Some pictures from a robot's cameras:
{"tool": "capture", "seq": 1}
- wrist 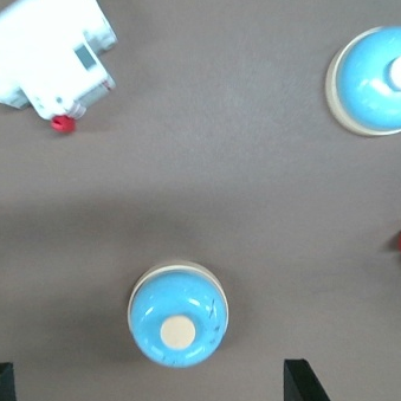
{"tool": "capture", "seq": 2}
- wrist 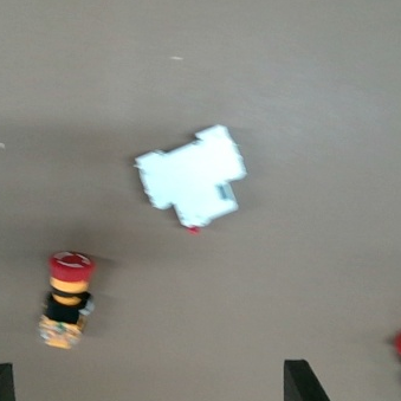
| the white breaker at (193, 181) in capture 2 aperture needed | 8.1 cm. |
